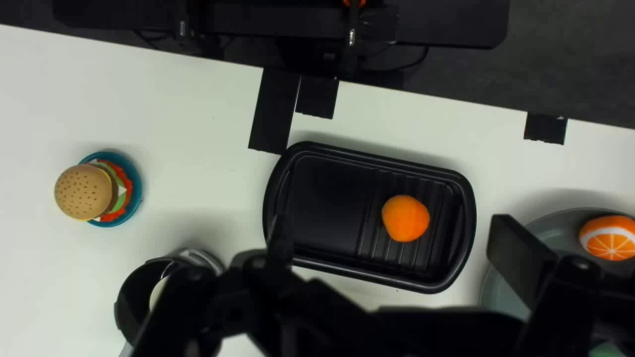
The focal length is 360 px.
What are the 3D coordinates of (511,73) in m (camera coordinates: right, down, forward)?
(0.658, -0.364, 1.249)

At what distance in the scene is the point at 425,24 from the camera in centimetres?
47.3

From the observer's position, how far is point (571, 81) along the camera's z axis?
123.8 cm

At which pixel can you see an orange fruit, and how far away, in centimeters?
[406, 218], 43.5 centimeters

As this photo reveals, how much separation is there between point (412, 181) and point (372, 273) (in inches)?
5.06

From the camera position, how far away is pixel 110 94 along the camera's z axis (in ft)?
1.635

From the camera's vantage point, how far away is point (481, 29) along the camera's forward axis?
18.47 inches

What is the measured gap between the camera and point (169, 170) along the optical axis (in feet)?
1.632

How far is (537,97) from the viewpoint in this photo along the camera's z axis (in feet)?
4.089

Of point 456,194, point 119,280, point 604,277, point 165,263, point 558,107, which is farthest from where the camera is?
point 558,107

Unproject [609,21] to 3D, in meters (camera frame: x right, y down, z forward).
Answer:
(0.974, -0.534, 1.226)

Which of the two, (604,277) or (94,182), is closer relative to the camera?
(604,277)

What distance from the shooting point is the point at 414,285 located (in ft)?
1.480

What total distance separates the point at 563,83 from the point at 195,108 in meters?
1.268

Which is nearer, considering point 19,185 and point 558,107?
point 19,185

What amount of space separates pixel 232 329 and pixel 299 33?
0.442 metres

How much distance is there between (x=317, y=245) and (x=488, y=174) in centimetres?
24.2

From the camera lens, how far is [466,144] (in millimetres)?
477
